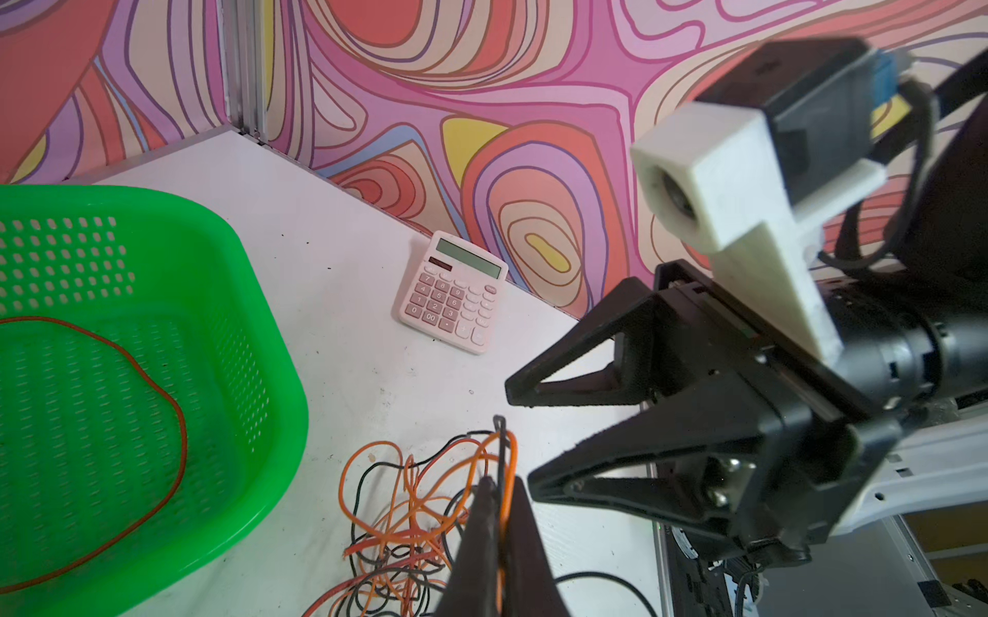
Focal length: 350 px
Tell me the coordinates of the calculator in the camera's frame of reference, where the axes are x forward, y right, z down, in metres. [0.453, -0.061, -0.005]
